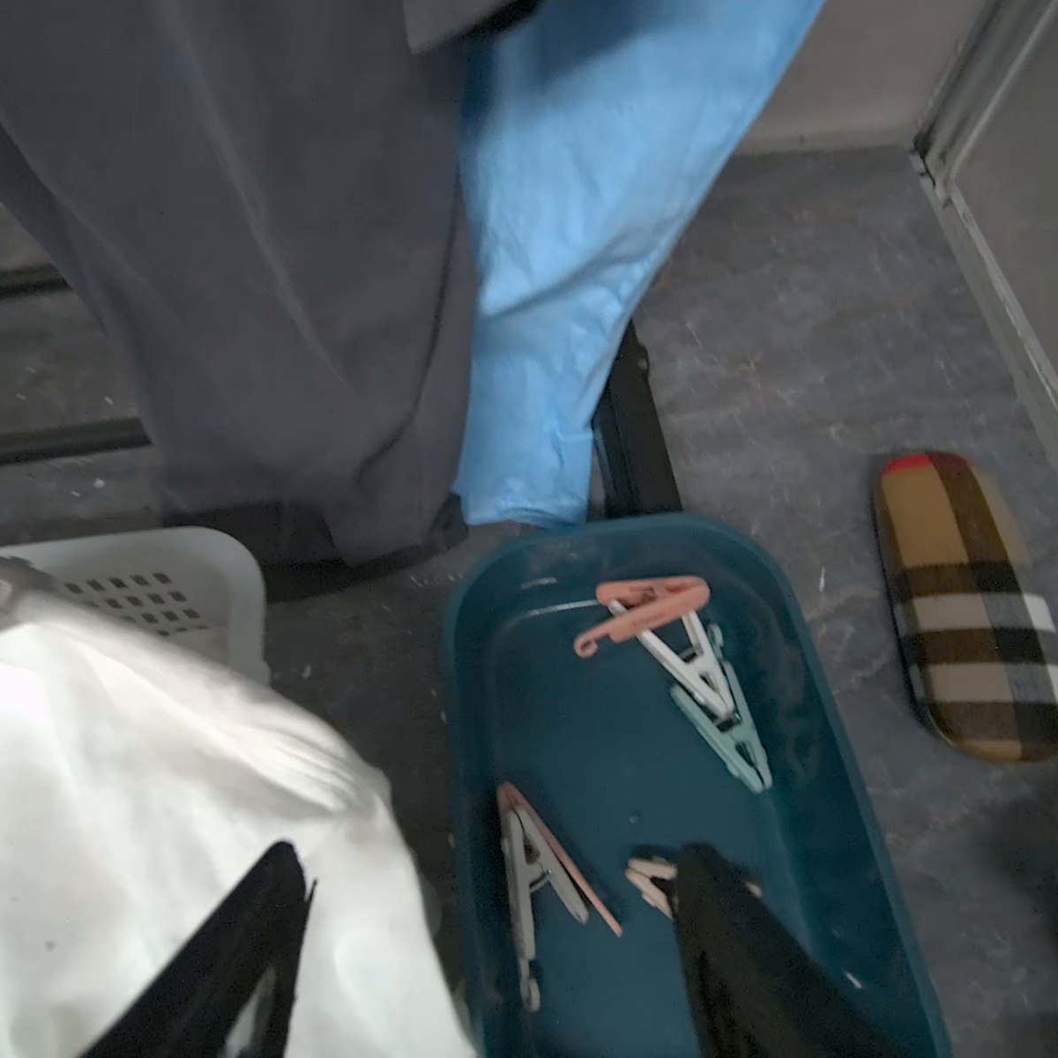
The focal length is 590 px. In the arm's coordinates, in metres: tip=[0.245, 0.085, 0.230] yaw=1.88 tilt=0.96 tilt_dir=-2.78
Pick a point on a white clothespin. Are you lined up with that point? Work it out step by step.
White clothespin: at (539, 865)
Spot straight below the gripper: (532, 874)
Error right in the image ≈ 0.003 m
Error up in the image ≈ 0.003 m
Image right, in the arm's axes = (cos(yaw), sin(yaw)) = (cos(1.88), sin(1.88)) = (-0.304, 0.953)
Image up, in the arm's axes = (-sin(yaw), cos(yaw)) = (-0.953, -0.304)
Move = error right · image right + error up · image up = 0.003 · (-0.304, 0.953) + 0.003 · (-0.953, -0.304) = (-0.004, 0.002) m
Goal = tip + move = (0.245, 0.085) + (-0.004, 0.002) = (0.241, 0.087) m
Distance to move = √((-0.004)² + 0.002²) = 0.004 m
Lined up (within 0.02 m)? 0.004 < 0.02, so yes
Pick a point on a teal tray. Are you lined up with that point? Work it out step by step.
Teal tray: at (562, 725)
Spot straight below the gripper: (532, 874)
Error right in the image ≈ 0.016 m
Error up in the image ≈ 0.065 m
Image right, in the arm's axes = (cos(yaw), sin(yaw)) = (cos(1.88), sin(1.88)) = (-0.304, 0.953)
Image up, in the arm's axes = (-sin(yaw), cos(yaw)) = (-0.953, -0.304)
Move = error right · image right + error up · image up = 0.016 · (-0.304, 0.953) + 0.065 · (-0.953, -0.304) = (-0.067, -0.005) m
Goal = tip + move = (0.245, 0.085) + (-0.067, -0.005) = (0.178, 0.080) m
Distance to move = √((-0.067)² + (-0.005)²) = 0.067 m
Lined up (within 0.02 m)? 0.067 ≥ 0.02, so no
